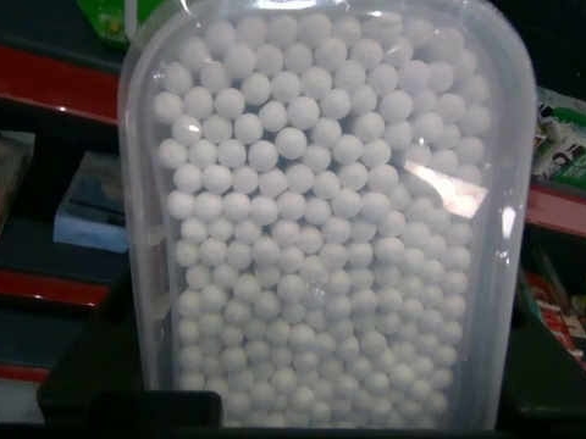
Which is closer to where the photo was taken from, the spot at pixel (38, 60) or the spot at pixel (1, 200)?
A. the spot at pixel (1, 200)
B. the spot at pixel (38, 60)
B. the spot at pixel (38, 60)
is the spot at pixel (565, 321) behind the spot at pixel (3, 194) depth-wise
A. No
B. Yes
B. Yes
Which one is closer up, the spot at pixel (11, 234) or the spot at pixel (17, 331)?
A. the spot at pixel (17, 331)
B. the spot at pixel (11, 234)
B. the spot at pixel (11, 234)
The spot at pixel (38, 60) to the spot at pixel (565, 321), how far?
A. 203.5 inches
B. 119.6 inches
C. 70.3 inches
D. 41.3 inches
D. 41.3 inches
Please give distance of the spot at pixel (3, 194) from the spot at pixel (11, 234).
A. 2.6 inches
B. 1.3 inches
A. 2.6 inches
Depth to the spot at pixel (88, 268), please.
A. 41.5 inches
B. 24.6 inches
C. 14.6 inches
B. 24.6 inches
Please determine how far apart the spot at pixel (17, 331) and the spot at pixel (88, 268) are.
A. 16.3 inches
B. 9.0 inches
A. 16.3 inches
